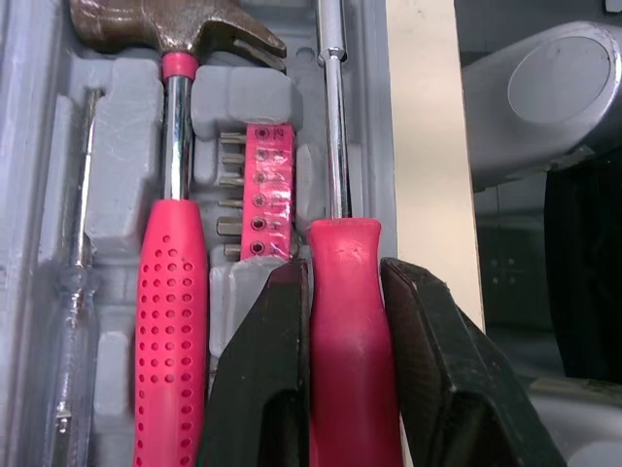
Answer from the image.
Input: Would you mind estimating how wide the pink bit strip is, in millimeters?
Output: 16mm
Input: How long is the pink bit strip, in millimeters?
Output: 44mm
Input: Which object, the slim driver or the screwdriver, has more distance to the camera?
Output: the slim driver
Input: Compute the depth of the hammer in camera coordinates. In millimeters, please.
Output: 115mm
